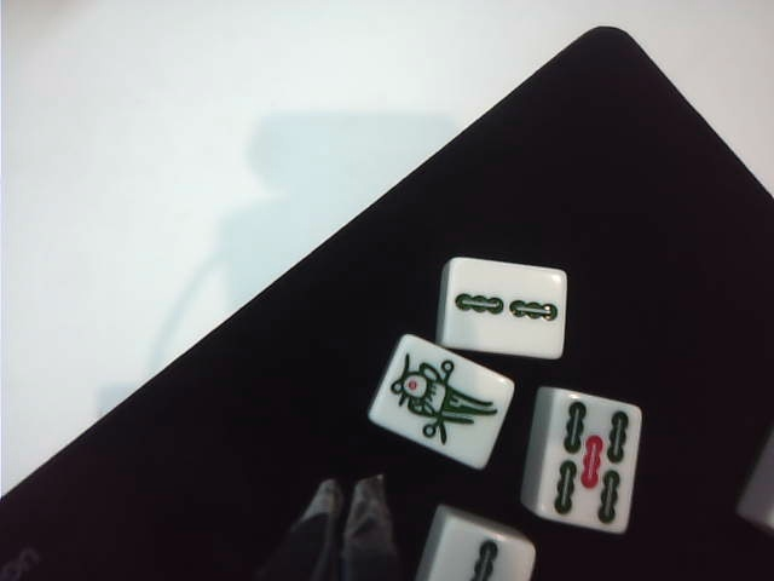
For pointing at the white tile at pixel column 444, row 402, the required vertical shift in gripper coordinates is down.
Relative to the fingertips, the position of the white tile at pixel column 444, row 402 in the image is higher.
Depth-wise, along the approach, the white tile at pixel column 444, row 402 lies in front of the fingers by 0.082 m.
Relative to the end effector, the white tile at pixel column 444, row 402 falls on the right.
